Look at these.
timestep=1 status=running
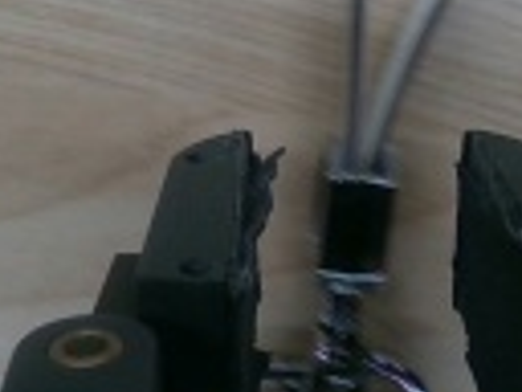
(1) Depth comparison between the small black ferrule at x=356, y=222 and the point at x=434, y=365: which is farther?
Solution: point at x=434, y=365
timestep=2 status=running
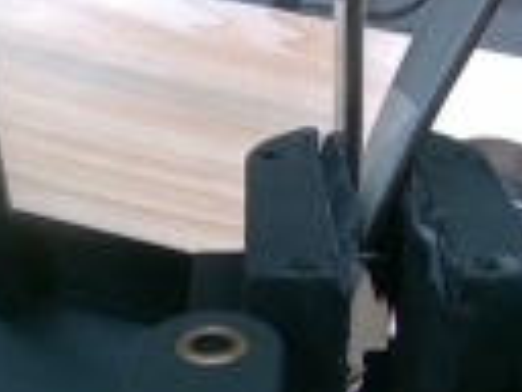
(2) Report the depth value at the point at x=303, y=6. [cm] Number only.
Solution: 163.3
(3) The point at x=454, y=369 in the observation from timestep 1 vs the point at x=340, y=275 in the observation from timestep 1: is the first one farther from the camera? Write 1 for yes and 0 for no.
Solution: 1
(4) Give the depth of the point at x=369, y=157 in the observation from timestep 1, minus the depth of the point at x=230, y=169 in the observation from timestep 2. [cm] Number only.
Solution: -19.4
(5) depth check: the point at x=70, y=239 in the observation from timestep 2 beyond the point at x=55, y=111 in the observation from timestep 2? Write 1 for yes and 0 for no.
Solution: 0
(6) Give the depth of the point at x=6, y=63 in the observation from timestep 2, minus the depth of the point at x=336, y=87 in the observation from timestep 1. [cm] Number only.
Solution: 23.0
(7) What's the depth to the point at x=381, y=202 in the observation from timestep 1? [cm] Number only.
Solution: 11.4
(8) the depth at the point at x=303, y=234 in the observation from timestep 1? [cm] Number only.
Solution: 12.7
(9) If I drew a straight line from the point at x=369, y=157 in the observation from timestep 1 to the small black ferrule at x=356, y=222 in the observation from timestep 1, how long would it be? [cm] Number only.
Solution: 1.6
